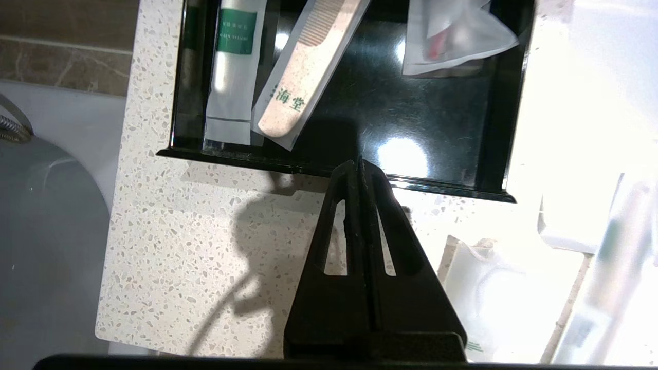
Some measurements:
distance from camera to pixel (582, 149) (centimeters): 23.8
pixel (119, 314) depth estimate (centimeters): 26.3
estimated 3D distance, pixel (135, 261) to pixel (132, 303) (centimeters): 3.3
